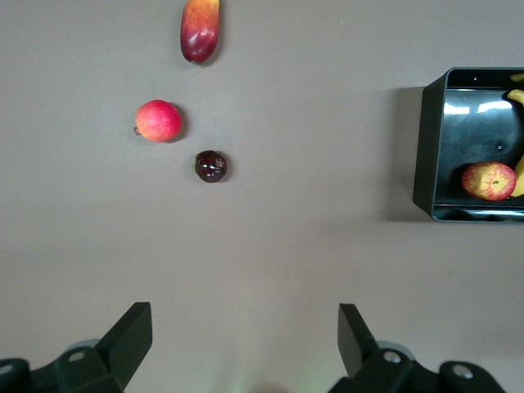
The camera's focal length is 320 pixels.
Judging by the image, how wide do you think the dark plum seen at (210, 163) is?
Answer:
6.1 centimeters
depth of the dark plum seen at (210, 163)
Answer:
57.9 centimeters
